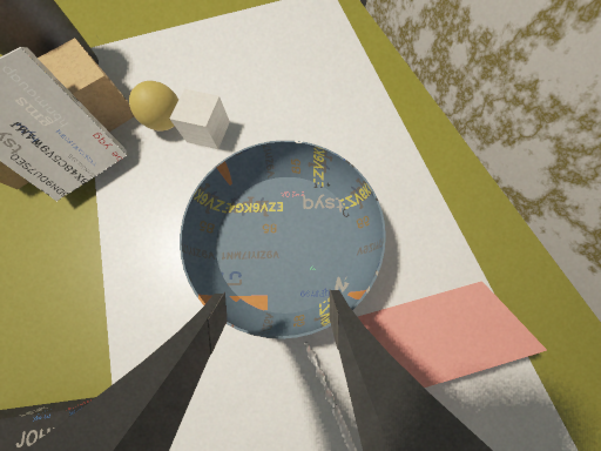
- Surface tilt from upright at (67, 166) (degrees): 32
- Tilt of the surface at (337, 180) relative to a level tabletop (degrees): 62
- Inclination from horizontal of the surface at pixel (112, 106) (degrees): 90
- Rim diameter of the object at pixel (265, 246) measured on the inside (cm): 13
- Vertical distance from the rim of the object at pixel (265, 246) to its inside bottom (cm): 3
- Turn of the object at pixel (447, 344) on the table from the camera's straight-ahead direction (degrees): 80
